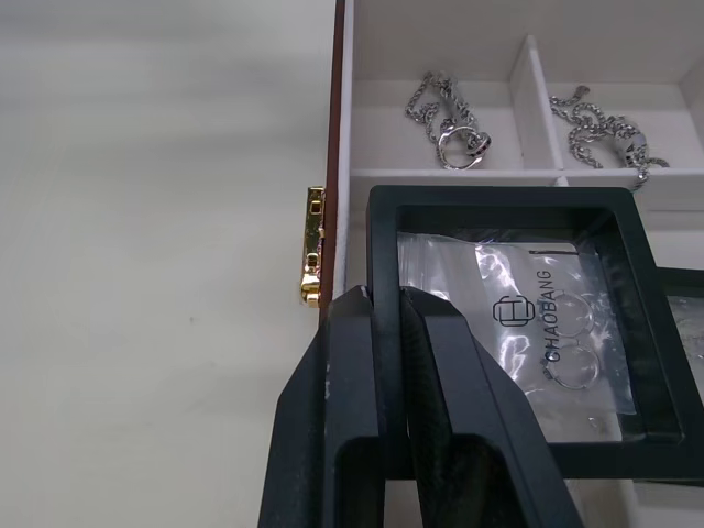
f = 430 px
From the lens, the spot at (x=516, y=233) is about 117 mm away.
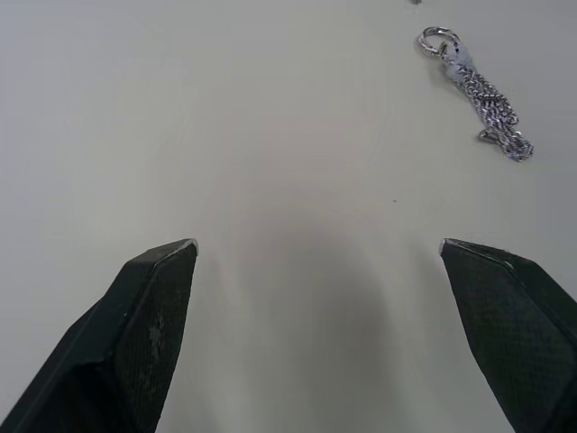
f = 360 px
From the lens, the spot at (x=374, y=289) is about 126 mm away.
